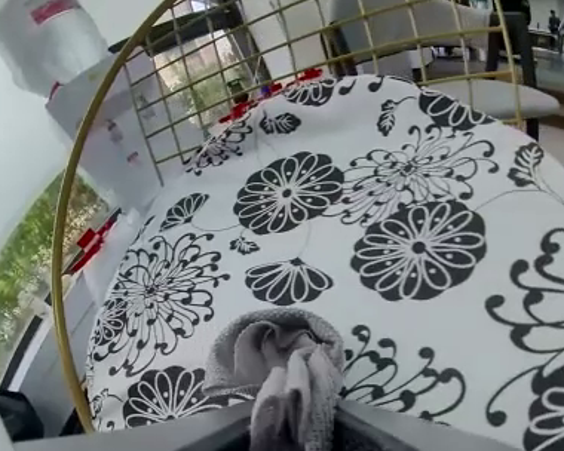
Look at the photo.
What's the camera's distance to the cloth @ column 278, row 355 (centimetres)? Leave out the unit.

10.2

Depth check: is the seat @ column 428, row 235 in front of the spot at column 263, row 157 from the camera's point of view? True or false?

True

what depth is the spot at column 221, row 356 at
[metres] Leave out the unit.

0.109

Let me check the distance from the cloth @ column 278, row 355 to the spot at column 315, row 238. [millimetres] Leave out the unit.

96

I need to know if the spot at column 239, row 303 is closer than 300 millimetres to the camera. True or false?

True

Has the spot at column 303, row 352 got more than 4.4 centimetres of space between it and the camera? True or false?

True

